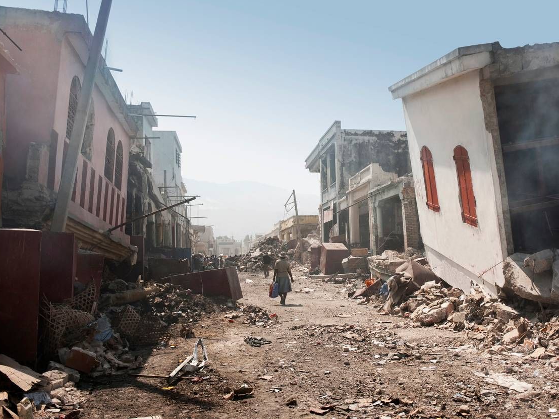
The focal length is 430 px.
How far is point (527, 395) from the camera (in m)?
4.105
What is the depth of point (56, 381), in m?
4.426
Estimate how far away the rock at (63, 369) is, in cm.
473.0
